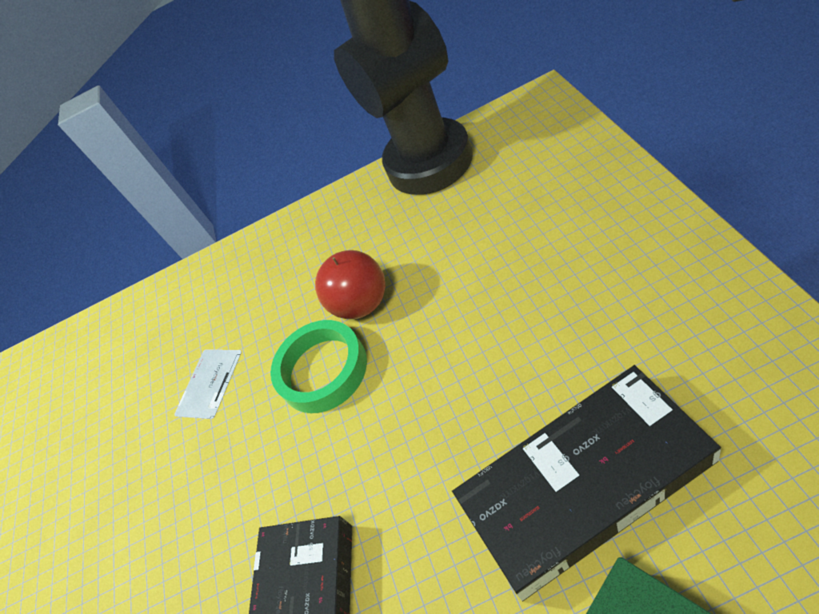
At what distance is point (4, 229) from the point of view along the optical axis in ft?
9.933

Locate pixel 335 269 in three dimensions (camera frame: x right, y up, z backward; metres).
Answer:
(-0.076, 0.039, -0.632)

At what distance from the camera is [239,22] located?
3.603 metres

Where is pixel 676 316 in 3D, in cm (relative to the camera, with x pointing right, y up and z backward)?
(24.2, -0.9, -55.6)

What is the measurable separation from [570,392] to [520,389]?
45 millimetres

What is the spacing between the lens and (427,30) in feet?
2.101

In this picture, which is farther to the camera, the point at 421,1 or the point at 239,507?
the point at 421,1

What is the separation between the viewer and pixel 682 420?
0.471 metres

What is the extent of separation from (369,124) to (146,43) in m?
2.175

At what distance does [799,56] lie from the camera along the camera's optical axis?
2015mm

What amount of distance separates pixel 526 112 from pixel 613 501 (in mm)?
523

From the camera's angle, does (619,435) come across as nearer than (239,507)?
Yes

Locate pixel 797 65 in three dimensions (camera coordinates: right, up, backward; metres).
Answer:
(1.260, 0.784, -1.993)

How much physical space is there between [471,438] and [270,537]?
193 millimetres

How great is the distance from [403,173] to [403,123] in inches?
2.50

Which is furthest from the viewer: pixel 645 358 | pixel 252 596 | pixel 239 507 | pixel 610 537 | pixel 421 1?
pixel 421 1

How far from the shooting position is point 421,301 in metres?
0.662

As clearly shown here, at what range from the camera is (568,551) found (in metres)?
0.442

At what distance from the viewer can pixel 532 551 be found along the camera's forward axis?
1.474 feet

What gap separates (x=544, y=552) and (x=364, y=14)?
0.502 metres

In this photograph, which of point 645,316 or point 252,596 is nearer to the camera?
point 252,596

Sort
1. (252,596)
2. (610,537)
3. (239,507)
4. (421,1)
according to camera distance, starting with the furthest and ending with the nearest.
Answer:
(421,1) → (239,507) → (252,596) → (610,537)

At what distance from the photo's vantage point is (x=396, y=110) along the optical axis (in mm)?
689
